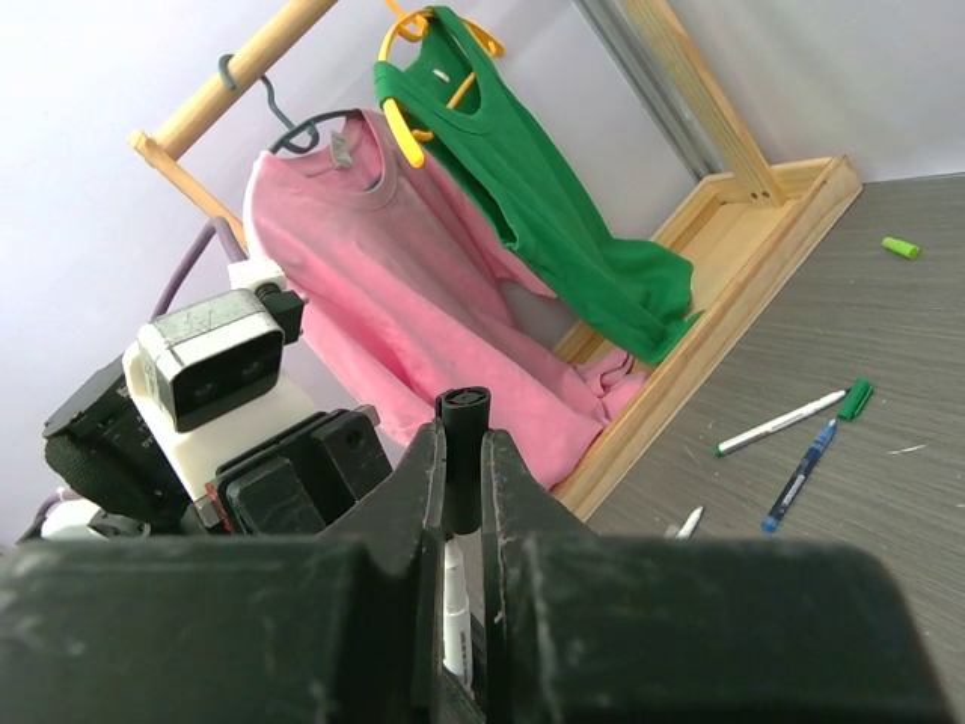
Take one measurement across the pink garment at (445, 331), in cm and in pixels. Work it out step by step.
Actual size ≈ 43.2 cm
Edge pixels: (266, 153), (576, 462)
Size in pixels = √((576 - 266)² + (462 - 153)²) = 438 px
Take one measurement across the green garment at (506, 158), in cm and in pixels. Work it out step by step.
Actual size ≈ 41.6 cm
Edge pixels: (414, 61), (677, 339)
Size in pixels = √((677 - 414)² + (339 - 61)²) = 383 px
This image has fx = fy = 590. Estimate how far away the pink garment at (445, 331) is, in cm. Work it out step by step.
Distance = focal length · actual size / size in pixels = 590 · 43.2 / 438 = 58.2 cm
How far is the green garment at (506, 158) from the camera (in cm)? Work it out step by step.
Distance = focal length · actual size / size in pixels = 590 · 41.6 / 383 = 64.1 cm
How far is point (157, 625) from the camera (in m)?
0.03
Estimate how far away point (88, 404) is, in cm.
24.7
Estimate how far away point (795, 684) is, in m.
0.03
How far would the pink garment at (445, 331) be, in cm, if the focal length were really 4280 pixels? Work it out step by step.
Distance = focal length · actual size / size in pixels = 4280 · 43.2 / 438 = 422.1 cm
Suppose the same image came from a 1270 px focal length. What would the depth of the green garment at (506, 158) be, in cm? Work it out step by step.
Distance = focal length · actual size / size in pixels = 1270 · 41.6 / 383 = 137.9 cm
